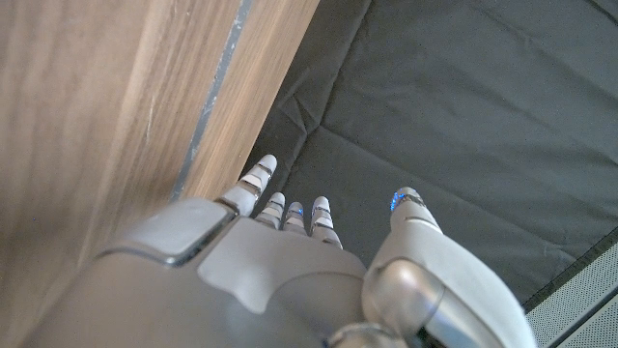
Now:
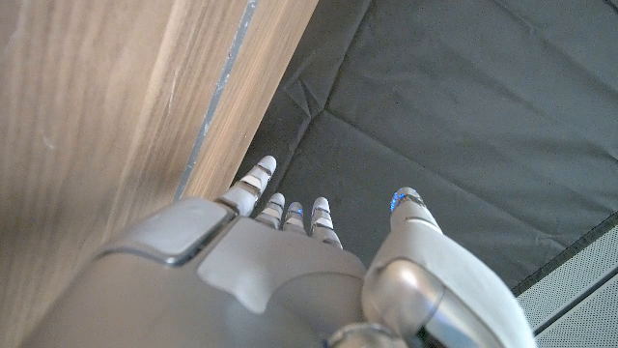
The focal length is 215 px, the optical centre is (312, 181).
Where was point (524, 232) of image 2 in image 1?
[531, 243]
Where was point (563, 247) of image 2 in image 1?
[573, 259]
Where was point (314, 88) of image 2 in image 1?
[309, 104]
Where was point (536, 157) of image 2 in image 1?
[538, 166]
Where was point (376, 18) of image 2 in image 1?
[368, 34]
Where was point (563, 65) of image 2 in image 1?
[559, 73]
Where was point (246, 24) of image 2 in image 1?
[233, 46]
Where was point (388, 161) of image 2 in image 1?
[387, 175]
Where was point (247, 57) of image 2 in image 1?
[236, 78]
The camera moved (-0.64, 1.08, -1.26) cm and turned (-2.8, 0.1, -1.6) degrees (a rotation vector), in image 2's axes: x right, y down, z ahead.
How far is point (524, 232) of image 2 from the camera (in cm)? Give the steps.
In image 1: (531, 243)
Lens distortion: small
With the camera's turn undone = (531, 243) rotated by (2.8, -0.1, 1.6) degrees = (526, 238)
Parallax in y = 238 - 232 = 6 px, too small to triangulate
Depth ~ 55.6 cm
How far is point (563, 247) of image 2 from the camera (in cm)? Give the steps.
In image 1: (573, 259)
Lens distortion: small
With the camera's turn undone = (573, 259) rotated by (2.8, -0.1, 1.6) degrees = (566, 254)
Parallax in y = 254 - 247 = 7 px, too small to triangulate
Depth ~ 56.9 cm
